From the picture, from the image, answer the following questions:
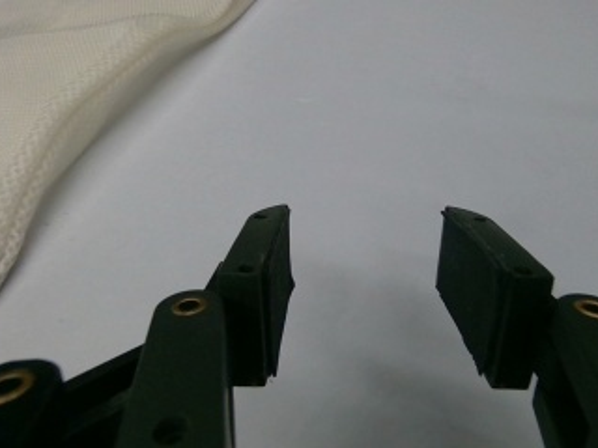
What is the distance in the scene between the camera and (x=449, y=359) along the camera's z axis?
12.6cm

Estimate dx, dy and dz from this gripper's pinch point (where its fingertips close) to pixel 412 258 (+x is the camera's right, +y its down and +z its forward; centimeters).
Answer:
(2.6, 0.7, 4.1)

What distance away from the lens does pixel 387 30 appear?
0.870ft

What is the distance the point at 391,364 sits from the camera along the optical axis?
0.423ft

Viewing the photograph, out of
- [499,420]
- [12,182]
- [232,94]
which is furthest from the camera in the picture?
[232,94]

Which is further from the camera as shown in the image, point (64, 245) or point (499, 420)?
point (64, 245)

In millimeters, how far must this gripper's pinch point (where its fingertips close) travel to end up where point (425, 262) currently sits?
50

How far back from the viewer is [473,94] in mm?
208

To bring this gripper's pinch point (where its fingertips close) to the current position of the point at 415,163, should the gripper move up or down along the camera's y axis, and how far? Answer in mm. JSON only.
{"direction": "up", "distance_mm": 34}

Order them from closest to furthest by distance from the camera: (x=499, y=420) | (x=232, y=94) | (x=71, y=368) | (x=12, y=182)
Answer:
(x=499, y=420), (x=71, y=368), (x=12, y=182), (x=232, y=94)

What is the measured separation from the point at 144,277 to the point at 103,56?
16.3 centimetres

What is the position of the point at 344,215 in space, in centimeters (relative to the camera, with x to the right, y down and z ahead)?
(2.0, -0.4, 17.2)

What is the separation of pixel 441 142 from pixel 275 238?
0.133 metres

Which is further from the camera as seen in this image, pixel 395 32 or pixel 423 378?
pixel 395 32

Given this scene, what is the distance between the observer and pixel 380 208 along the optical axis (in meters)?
0.171

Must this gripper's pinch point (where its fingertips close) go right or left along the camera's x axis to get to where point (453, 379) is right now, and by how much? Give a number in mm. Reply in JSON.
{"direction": "right", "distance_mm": 30}

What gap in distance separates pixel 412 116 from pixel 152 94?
0.535ft

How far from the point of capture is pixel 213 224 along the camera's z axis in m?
0.184

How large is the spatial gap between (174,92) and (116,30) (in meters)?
0.056

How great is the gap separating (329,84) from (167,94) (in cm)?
10.3

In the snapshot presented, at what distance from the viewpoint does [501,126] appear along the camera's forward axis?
0.620 ft

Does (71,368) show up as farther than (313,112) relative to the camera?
No

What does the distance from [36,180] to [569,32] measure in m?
0.308

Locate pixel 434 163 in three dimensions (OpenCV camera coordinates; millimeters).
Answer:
(62, -28, 182)

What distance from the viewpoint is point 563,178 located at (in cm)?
16.3

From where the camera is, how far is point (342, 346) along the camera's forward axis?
0.446 feet

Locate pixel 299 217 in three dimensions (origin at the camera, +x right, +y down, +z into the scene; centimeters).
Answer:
(0.1, -0.3, 17.7)
